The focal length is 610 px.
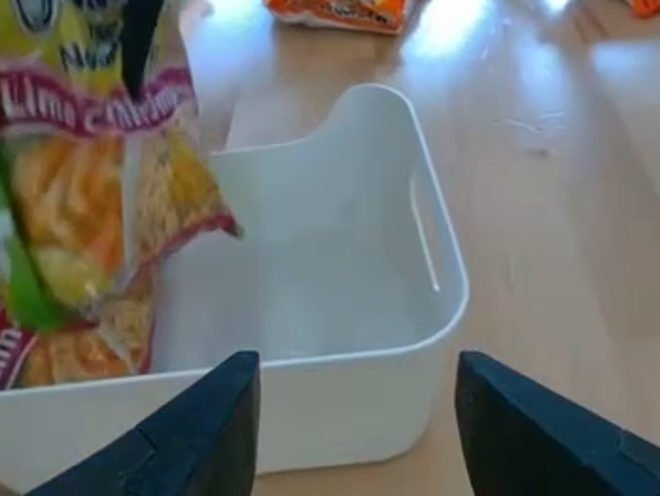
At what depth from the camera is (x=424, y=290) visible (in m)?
0.288

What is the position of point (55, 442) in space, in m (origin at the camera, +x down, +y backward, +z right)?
(0.064, -0.193, -0.090)

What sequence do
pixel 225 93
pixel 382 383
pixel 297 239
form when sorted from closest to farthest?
1. pixel 382 383
2. pixel 297 239
3. pixel 225 93

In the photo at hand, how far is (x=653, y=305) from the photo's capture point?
10.76 inches

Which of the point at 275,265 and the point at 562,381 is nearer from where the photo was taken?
the point at 562,381

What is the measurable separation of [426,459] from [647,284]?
134 millimetres

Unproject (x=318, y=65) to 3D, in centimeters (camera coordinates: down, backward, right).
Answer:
(-13.0, -44.1, -0.9)

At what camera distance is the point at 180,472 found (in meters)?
0.062

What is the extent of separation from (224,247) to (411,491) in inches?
6.23

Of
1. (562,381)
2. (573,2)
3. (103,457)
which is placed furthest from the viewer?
(573,2)

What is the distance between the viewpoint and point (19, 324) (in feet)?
0.618

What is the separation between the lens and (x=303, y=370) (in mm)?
171

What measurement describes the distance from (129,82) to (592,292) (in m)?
0.215

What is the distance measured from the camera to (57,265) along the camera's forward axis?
0.176 m

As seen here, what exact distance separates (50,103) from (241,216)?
0.151 meters

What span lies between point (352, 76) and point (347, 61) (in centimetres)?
2.1

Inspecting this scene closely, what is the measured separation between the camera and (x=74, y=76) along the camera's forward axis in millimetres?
175

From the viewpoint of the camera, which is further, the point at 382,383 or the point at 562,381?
the point at 562,381

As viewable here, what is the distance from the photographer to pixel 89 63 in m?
0.179

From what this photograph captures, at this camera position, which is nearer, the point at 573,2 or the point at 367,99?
the point at 367,99

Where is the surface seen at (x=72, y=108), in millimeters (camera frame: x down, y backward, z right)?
(-40, -175, -75)

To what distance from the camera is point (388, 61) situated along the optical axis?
437 millimetres
